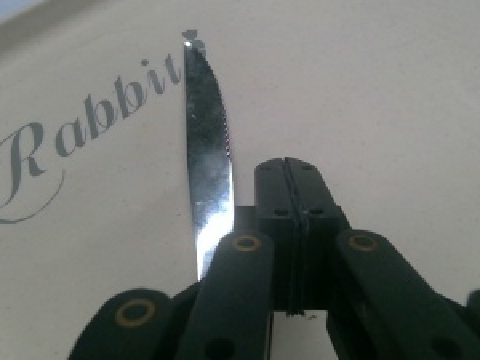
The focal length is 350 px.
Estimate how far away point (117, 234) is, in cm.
11.5
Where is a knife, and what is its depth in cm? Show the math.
Pixel: (210, 164)
Opposite edges: (187, 160), (228, 157)
Size in the image = sqrt((228 - 187)**2 + (160 - 157)**2) = 41 px
Physical size ~ 1.5 cm
Distance from the camera = focal length * physical size / size in the image = 350 * 1.5 / 41 = 12.8 cm
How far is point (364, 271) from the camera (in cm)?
6.1
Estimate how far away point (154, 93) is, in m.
0.135
